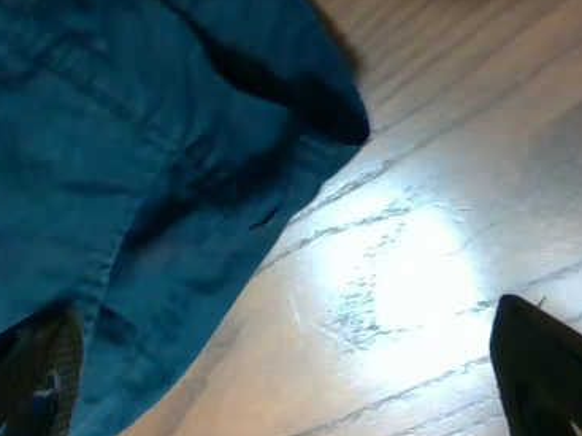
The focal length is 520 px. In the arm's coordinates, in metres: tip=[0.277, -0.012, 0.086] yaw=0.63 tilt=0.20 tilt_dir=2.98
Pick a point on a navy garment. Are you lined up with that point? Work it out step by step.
Navy garment: pixel (73, 111)
Going straight down, the gripper lands at: (321, 176)
Error right in the image ≈ -0.095 m
Error up in the image ≈ 0.020 m
Image right, in the arm's axes = (cos(yaw), sin(yaw)) = (cos(0.63), sin(0.63)) = (0.808, 0.589)
Image up, in the arm's axes = (-sin(yaw), cos(yaw)) = (-0.589, 0.808)
Move = error right × image right + error up × image up = -0.095 × (0.808, 0.589) + 0.020 × (-0.589, 0.808) = (-0.089, -0.040) m
New position = tip + move = (0.277, -0.012) + (-0.089, -0.040) = (0.188, -0.052) m
Length of the move = √((-0.089)² + (-0.040)²) = 0.098 m
Lined up (within 0.02 m)? 0.098 ≥ 0.02, so no
